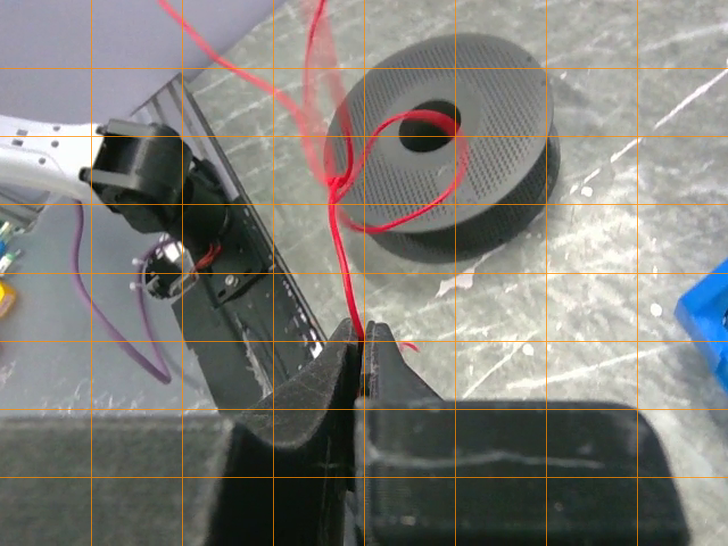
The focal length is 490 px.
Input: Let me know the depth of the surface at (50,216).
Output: about 71.9 cm
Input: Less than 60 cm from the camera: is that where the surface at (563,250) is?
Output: yep
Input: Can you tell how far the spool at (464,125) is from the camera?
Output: about 39.6 cm
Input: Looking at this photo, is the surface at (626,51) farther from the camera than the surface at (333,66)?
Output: nope
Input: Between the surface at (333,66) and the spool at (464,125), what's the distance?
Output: about 26.3 cm
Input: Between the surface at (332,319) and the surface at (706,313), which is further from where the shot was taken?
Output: the surface at (332,319)
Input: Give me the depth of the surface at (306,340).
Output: about 46.1 cm
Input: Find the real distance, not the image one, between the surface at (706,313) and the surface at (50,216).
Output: about 79.0 cm
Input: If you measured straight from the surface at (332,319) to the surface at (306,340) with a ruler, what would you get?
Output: about 3.2 cm
